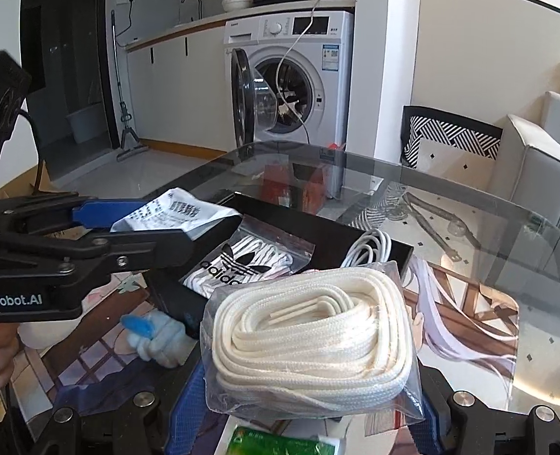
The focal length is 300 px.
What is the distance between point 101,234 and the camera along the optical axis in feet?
0.383

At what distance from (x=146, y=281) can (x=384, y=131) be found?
3.833ft

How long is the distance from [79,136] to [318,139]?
280.4 centimetres

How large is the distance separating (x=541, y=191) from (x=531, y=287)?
548mm

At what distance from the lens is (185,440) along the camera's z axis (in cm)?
6.6

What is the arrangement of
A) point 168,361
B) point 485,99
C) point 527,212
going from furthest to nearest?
point 485,99 → point 527,212 → point 168,361

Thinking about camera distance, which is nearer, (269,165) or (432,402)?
(432,402)

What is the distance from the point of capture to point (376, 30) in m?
0.879

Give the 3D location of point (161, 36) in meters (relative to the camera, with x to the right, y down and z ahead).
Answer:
(-0.785, -1.258, 1.545)

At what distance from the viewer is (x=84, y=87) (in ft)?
7.959

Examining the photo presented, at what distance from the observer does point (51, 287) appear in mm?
82

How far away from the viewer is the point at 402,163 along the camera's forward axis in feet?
5.079

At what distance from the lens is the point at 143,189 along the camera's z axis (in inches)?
62.16

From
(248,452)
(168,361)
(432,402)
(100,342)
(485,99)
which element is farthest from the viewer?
(485,99)

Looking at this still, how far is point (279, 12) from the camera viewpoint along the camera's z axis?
105.2cm

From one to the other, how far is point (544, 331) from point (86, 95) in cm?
368.2

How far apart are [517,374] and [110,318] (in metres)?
0.387

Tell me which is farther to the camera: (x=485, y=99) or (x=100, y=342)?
(x=485, y=99)

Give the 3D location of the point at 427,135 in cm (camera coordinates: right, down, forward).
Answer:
(76.8, -51.3, 140.4)

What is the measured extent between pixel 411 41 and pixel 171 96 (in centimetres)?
146.7

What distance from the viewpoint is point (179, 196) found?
0.200m

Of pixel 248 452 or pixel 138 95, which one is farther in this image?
pixel 138 95

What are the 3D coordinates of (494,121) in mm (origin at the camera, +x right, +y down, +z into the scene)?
(1054, -578, 1154)
